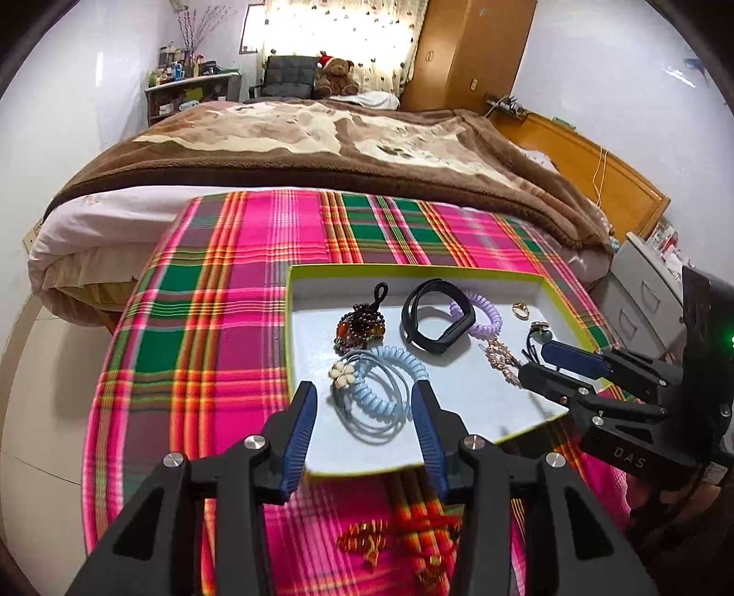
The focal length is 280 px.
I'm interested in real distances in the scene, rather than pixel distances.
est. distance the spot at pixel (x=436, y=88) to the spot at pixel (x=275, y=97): 117.5 centimeters
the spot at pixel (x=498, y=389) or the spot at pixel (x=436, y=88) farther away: the spot at pixel (x=436, y=88)
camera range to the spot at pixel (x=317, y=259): 26.6 centimeters
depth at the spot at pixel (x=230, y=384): 16.7 centimeters
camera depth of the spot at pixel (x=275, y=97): 152.8 centimeters
